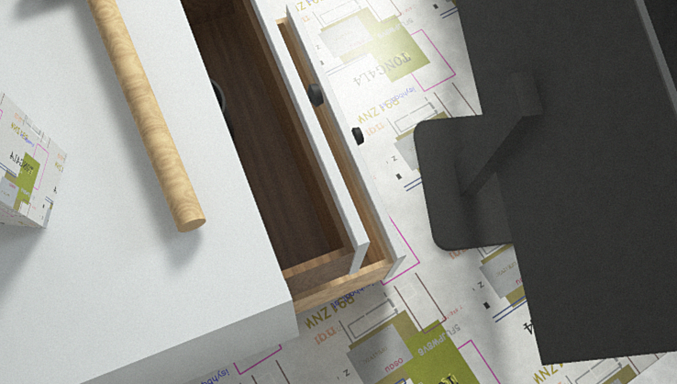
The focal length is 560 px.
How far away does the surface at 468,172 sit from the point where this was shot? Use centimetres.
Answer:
81.4
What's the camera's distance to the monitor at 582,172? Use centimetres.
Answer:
54.6
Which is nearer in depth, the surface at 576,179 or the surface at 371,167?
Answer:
surface at 576,179
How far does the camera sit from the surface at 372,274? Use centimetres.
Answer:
72.3
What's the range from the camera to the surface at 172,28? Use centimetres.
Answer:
56.1
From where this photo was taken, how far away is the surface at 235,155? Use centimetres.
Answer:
51.9
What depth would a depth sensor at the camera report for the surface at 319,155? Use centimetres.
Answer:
54.5
